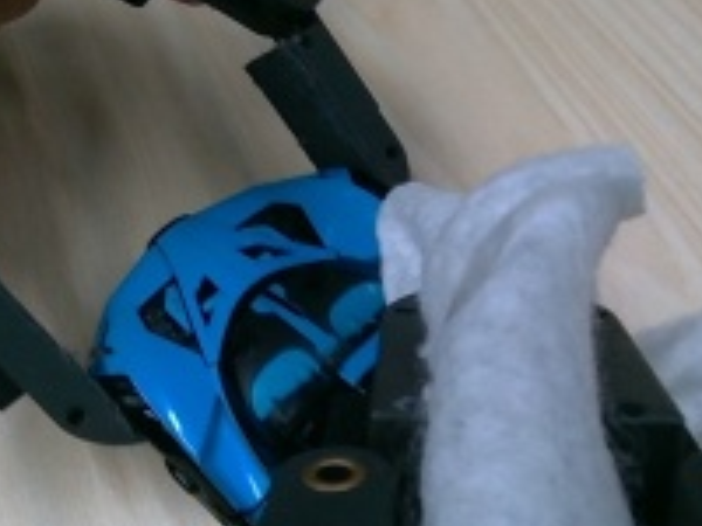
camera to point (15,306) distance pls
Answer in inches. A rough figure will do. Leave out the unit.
5

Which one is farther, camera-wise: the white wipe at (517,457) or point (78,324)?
point (78,324)

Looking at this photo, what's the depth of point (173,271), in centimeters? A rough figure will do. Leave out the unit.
15

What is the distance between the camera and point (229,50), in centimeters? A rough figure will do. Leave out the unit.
21

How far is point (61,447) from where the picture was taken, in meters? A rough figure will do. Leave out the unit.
0.15

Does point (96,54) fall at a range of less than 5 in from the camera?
Nope

